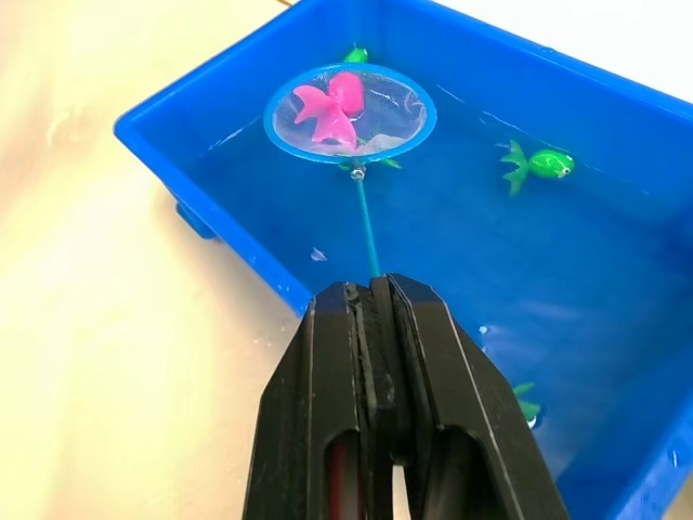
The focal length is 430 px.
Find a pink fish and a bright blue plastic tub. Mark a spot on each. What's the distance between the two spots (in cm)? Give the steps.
Pink fish: at (332, 108), depth ≈ 22.5 cm
Bright blue plastic tub: at (566, 276), depth ≈ 21.3 cm
Offset in the image plane ≈ 14.8 cm
Depth offset = 22.5 - 21.3 = 1.2 cm
Straight-line distance = √(offset in the image plane² + depth offset²) = √(14.8² + 1.2²) = 14.8 cm
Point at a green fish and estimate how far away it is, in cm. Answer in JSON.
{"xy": [547, 163], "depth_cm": 23.5}
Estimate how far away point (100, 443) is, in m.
0.224
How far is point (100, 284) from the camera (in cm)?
27.1
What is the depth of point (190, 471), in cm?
21.0
